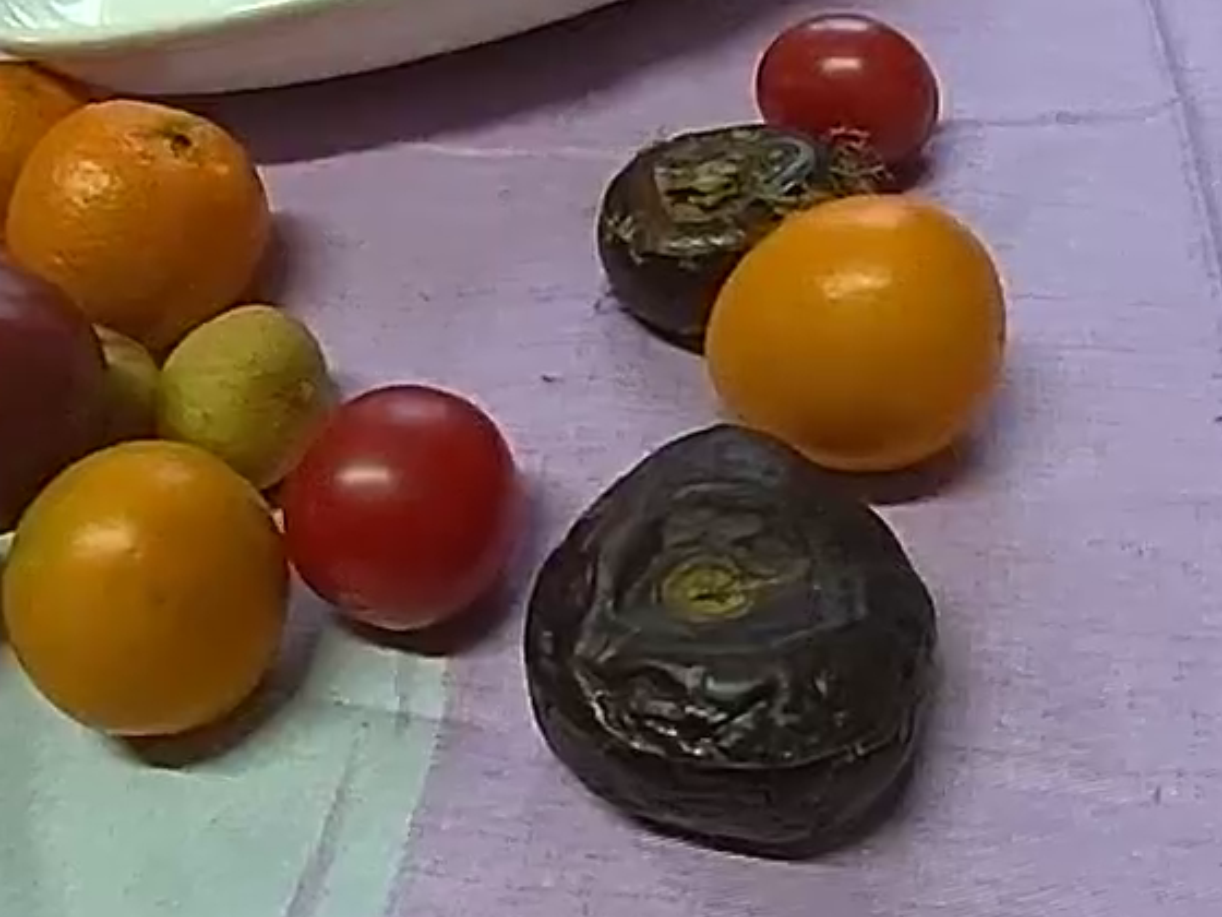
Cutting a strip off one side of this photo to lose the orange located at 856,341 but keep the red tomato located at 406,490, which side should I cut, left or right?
right
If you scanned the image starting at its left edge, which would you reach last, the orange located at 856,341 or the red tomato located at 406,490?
the orange
